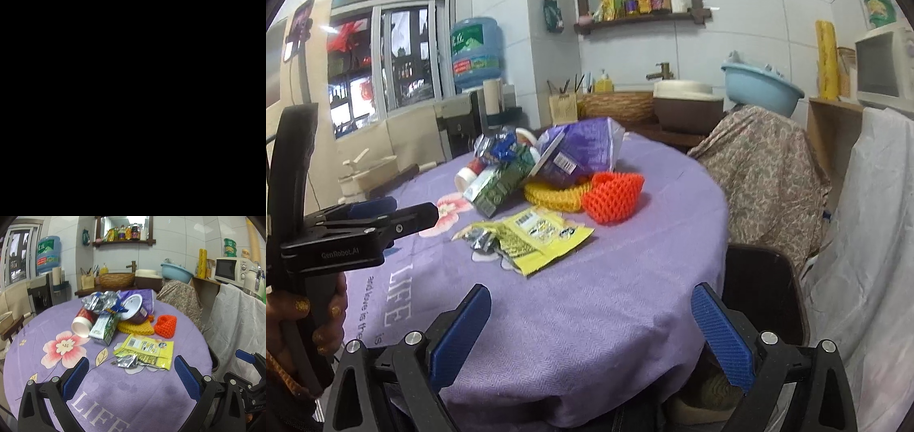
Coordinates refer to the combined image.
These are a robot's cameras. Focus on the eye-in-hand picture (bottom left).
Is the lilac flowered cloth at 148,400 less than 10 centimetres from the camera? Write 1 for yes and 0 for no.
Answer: 0
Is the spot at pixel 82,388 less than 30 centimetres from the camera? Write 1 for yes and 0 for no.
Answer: 1
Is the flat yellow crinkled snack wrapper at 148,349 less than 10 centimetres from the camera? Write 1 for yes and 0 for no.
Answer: 0
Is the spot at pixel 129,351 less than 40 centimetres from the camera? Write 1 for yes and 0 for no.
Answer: 1
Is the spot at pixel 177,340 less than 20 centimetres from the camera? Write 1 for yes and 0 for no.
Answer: 0
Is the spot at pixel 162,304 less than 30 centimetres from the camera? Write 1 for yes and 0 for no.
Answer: 0
